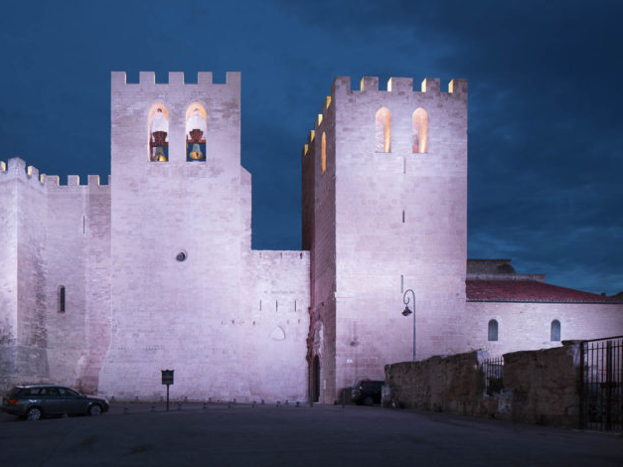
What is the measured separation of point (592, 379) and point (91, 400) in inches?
491

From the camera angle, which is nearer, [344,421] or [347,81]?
[344,421]

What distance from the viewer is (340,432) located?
10871 mm

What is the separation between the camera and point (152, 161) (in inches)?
1147

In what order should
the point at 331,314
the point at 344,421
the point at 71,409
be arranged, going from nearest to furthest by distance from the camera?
the point at 344,421
the point at 71,409
the point at 331,314

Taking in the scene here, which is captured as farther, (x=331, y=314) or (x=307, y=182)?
(x=307, y=182)

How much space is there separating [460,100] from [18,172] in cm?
1861

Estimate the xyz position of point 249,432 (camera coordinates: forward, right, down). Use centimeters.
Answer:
(1083, -99, 318)

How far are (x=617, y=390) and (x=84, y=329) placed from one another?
2371 centimetres

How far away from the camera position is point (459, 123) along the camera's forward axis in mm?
27645

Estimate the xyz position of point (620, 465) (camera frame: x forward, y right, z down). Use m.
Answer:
(7.59, 3.42, 2.57)

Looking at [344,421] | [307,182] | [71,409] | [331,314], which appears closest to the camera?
[344,421]

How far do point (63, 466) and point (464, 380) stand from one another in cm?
1126

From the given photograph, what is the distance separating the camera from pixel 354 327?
85.9ft

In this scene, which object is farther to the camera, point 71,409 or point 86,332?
point 86,332

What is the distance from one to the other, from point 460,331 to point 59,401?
51.3 ft

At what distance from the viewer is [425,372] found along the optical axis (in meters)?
19.4

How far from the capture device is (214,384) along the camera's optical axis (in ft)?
89.5

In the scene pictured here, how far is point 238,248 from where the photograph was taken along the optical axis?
28.8m

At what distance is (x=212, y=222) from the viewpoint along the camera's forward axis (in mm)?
28794

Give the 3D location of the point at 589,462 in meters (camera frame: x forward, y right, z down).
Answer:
(7.77, 3.16, 2.60)

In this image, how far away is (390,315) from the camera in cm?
2646

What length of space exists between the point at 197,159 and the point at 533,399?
19687 millimetres
